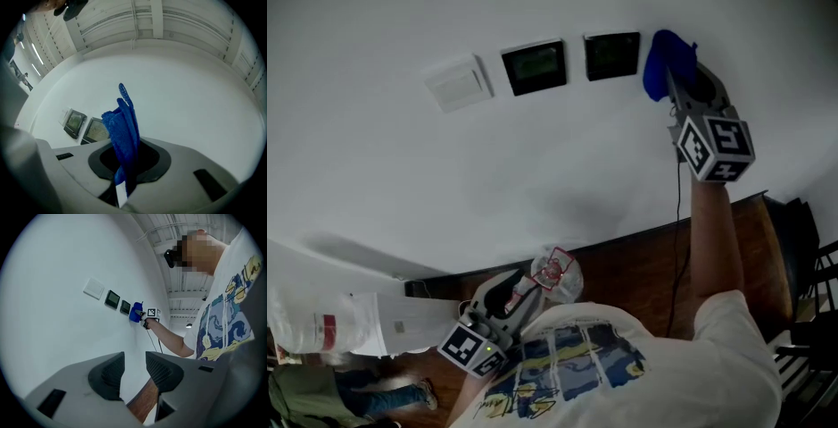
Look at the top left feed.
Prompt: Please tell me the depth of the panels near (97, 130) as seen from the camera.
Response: 14.3 cm

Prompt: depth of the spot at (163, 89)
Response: 20.2 cm

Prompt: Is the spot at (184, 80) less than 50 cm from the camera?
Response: yes

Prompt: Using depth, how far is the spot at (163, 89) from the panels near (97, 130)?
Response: 23.7 cm

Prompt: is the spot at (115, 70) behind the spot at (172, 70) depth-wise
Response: yes

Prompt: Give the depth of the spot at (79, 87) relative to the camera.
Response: 30.8 cm

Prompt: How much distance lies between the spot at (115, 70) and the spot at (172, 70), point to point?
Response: 32.4 cm

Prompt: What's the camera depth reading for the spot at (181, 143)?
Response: 10.6 cm

